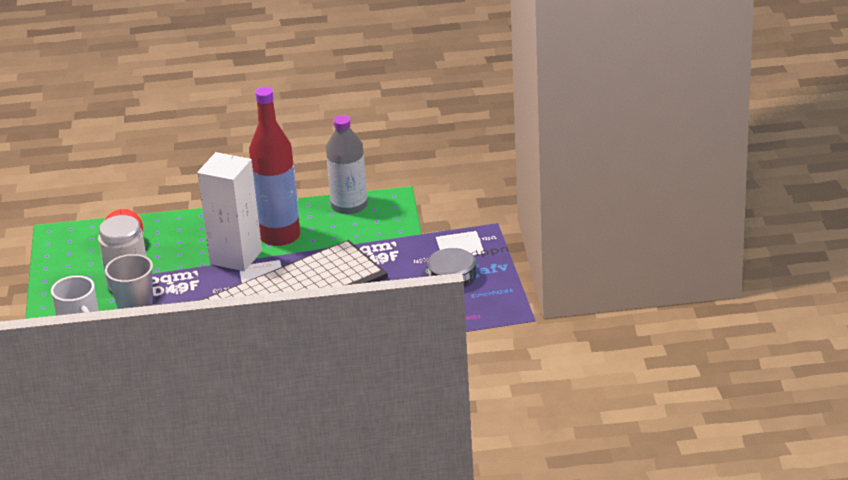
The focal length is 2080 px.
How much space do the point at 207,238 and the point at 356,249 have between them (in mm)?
265

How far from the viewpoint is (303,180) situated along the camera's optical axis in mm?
5446

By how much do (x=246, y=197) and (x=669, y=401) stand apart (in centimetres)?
136.8

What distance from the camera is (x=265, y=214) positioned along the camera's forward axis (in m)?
3.714

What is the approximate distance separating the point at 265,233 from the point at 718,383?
135.7 centimetres

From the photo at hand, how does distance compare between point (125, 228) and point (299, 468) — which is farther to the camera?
point (125, 228)

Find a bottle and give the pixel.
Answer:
(346, 169)

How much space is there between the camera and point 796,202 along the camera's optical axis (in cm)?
523.8

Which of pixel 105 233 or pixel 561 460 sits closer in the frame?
pixel 105 233

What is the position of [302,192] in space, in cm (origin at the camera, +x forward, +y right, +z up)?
(539.8, -31.6, 12.4)

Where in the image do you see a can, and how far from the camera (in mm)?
(453, 263), 3609 mm

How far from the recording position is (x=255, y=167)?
3665 millimetres

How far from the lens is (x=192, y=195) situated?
5.415m

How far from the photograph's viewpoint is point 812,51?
586.5 centimetres

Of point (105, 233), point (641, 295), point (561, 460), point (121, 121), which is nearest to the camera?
point (105, 233)

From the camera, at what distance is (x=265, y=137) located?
11.927 feet

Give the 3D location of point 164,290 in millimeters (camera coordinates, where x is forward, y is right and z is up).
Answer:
(3649, -456, -89)

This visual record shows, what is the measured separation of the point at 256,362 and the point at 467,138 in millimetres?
2588

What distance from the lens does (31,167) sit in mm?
5572
